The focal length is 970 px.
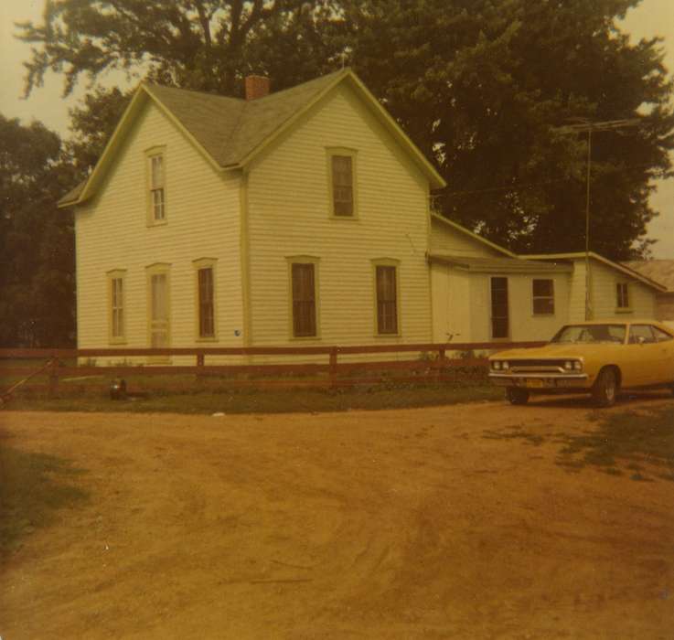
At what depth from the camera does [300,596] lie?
666 cm

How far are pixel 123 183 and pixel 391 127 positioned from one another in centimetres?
802

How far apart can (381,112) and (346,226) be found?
11.3ft

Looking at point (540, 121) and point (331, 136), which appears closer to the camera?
point (331, 136)

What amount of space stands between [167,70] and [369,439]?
34.6 metres

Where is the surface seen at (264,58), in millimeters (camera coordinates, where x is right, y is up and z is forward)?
(-3053, 11073, 40844)

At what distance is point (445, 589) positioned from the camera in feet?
22.5

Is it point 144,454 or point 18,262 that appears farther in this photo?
point 18,262

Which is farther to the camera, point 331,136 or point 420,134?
point 420,134

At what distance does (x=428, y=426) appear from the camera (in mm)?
14445

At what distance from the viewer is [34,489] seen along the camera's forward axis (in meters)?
9.31

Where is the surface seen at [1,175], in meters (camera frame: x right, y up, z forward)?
(-16.15, 6.97, 46.50)

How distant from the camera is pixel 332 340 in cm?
2617

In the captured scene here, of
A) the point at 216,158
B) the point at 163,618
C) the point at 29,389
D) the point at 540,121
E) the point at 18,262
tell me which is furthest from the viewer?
the point at 18,262

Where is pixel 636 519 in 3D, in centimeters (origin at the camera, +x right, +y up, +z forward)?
(274, -182, 881)

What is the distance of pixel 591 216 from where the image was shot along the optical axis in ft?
141

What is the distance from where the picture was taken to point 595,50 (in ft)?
134

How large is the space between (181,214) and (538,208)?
18.3 m

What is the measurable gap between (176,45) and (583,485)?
37.0 m

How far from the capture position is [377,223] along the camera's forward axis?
27.5 m

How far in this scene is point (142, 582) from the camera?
693 cm

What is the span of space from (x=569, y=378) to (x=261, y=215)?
36.2 ft

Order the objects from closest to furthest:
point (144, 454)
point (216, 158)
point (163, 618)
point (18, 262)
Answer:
point (163, 618)
point (144, 454)
point (216, 158)
point (18, 262)
